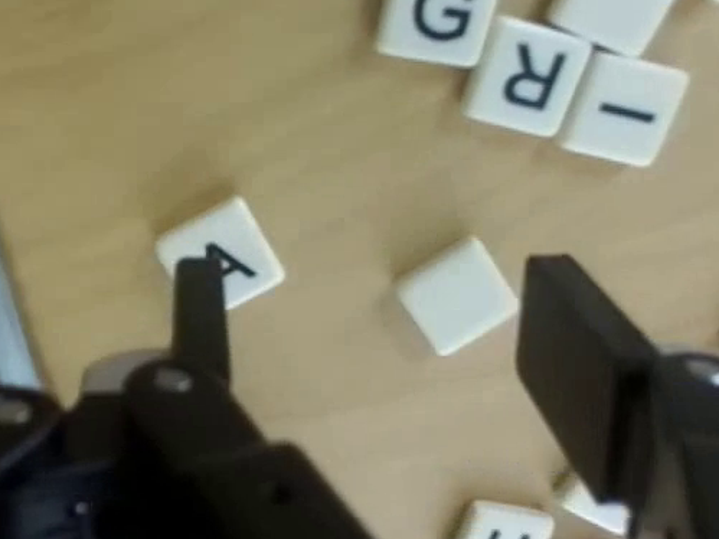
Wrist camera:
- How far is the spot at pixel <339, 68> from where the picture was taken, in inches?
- Around 7.3 in
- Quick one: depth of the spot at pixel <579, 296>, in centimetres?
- Around 15.6 cm
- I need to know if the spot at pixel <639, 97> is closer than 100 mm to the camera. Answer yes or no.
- No
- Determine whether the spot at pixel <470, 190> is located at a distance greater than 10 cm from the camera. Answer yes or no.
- Yes
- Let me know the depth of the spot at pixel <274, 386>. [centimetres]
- Around 21.4 cm
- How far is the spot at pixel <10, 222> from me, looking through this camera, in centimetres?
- Around 18.5 cm
